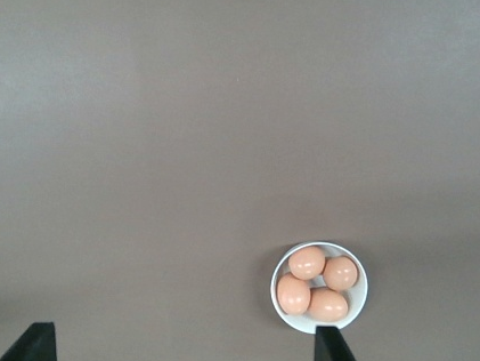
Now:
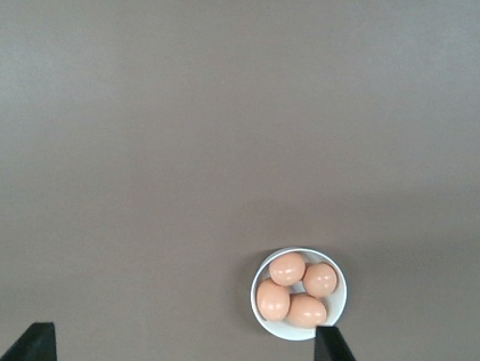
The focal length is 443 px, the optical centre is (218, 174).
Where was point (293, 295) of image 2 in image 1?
[314, 289]
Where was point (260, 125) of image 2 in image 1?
[276, 120]
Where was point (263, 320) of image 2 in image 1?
[284, 314]
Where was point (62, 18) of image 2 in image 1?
[80, 24]
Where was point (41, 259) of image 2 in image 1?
[67, 257]
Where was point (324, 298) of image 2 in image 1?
[345, 292]
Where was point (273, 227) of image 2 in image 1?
[291, 222]
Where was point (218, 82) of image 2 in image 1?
[233, 80]
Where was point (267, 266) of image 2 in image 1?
[286, 260]
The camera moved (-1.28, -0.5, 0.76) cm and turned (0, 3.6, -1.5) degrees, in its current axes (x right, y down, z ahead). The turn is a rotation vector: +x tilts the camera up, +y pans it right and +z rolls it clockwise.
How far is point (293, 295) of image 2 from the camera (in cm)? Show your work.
In image 1: (314, 289)
Lens distortion: small
Corrected for the turn = (314, 289) rotated by (0, -3.6, 1.5) degrees = (282, 290)
Parallax in x = 282 - 293 = -11 px
Pixels from centre = 282 - 218 = 64 px
Depth = (focal length * move right - pixels from centre * move ahead) / parallax = (443 * (-1.28) - 64 * 0.76) / (-11) = (-567.04 - 48.64) / (-11) = -615.68 / (-11) = 56.0 cm
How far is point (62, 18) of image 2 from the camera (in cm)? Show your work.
In image 1: (80, 24)
Lens distortion: small
Corrected for the turn = (80, 24) rotated by (0, -3.6, 1.5) degrees = (53, 17)
Parallax in x = 53 - 62 = -9 px, too small to triangulate
Estimated depth ~ 53.6 cm
